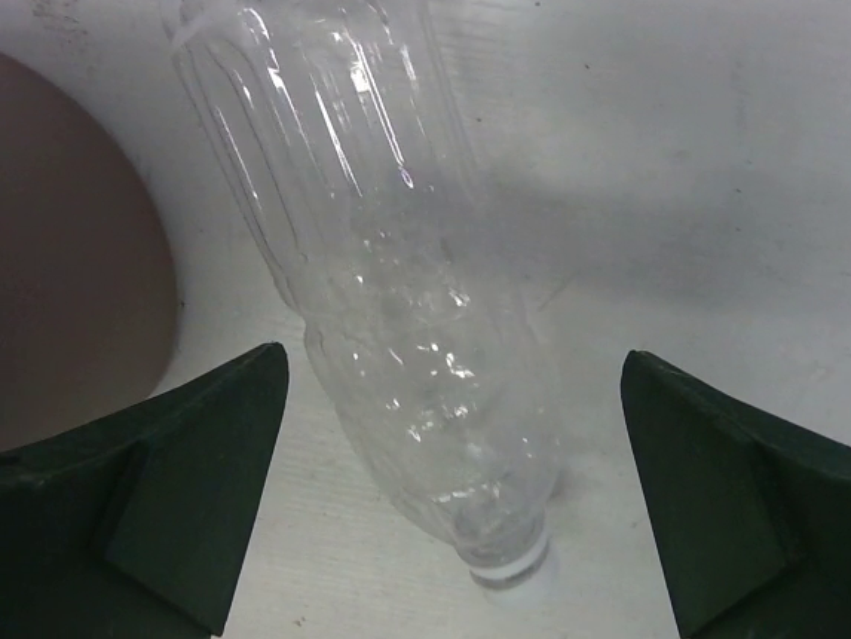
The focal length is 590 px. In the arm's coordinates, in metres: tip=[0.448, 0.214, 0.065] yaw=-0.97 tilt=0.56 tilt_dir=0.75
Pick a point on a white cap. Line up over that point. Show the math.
White cap: pixel (523, 581)
Where the gripper would land: (470, 298)
Offset right in the image: about 0.021 m
Offset up in the image: about -0.085 m
Image right, in the arm's axes = (cos(yaw), sin(yaw)) = (cos(-0.97), sin(-0.97)) = (0.565, -0.825)
Image up, in the arm's axes = (-sin(yaw), cos(yaw)) = (0.825, 0.565)
Move = offset right * image right + offset up * image up = 0.021 * (0.565, -0.825) + (-0.085) * (0.825, 0.565) = (-0.058, -0.065) m
Goal = tip + move = (0.448, 0.214) + (-0.058, -0.065) = (0.390, 0.149) m
Distance to move = sqrt((-0.058)^2 + (-0.065)^2) = 0.087 m
Already lined up (within 0.02 m)? 0.087 >= 0.02, so no
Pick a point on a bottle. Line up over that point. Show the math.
Bottle: pixel (306, 54)
Where the gripper would land: (470, 298)
Offset right in the image: about -0.048 m
Offset up in the image: about 0.075 m
Image right, in the arm's axes = (cos(yaw), sin(yaw)) = (cos(-0.97), sin(-0.97)) = (0.565, -0.825)
Image up, in the arm's axes = (-sin(yaw), cos(yaw)) = (0.825, 0.565)
Move = offset right * image right + offset up * image up = -0.048 * (0.565, -0.825) + 0.075 * (0.825, 0.565) = (0.035, 0.082) m
Goal = tip + move = (0.448, 0.214) + (0.035, 0.082) = (0.483, 0.296) m
Distance to move = sqrt(0.035^2 + 0.082^2) = 0.089 m
Already lined up (within 0.02 m)? 0.089 >= 0.02, so no
